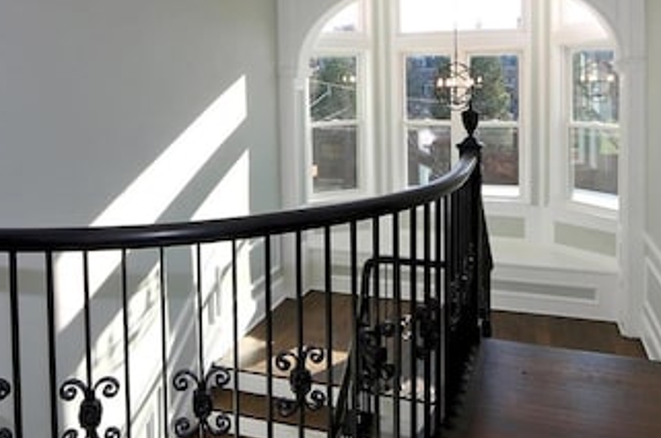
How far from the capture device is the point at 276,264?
6.27 meters

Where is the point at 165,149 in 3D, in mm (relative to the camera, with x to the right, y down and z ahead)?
(-1019, -435, 4387)

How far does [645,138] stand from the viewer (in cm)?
534

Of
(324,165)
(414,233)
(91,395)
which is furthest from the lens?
(324,165)

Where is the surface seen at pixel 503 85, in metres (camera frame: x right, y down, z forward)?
(1.81, -1.42, 7.65)

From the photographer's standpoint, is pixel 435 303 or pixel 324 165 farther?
pixel 324 165

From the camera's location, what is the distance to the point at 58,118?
3439 millimetres

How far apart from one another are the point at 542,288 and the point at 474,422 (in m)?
4.24

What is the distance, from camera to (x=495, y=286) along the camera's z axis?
266 inches

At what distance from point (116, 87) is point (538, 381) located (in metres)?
2.58

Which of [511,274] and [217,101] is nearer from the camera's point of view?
[217,101]

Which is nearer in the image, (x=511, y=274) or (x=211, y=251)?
(x=211, y=251)

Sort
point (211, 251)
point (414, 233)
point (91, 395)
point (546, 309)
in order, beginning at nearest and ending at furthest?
point (91, 395) < point (414, 233) < point (211, 251) < point (546, 309)

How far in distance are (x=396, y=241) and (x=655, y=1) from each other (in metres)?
3.75

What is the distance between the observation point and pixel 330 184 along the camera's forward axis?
777 centimetres

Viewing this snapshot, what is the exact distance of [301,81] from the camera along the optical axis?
20.6 feet

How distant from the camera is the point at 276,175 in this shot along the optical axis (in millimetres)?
6214

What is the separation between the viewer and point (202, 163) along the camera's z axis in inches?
192

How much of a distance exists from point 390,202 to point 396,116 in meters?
6.08

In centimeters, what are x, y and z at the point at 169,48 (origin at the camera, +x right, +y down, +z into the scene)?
(-100, -107, 439)

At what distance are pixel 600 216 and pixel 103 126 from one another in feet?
16.1

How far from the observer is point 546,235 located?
24.9 feet

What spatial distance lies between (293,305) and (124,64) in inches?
122
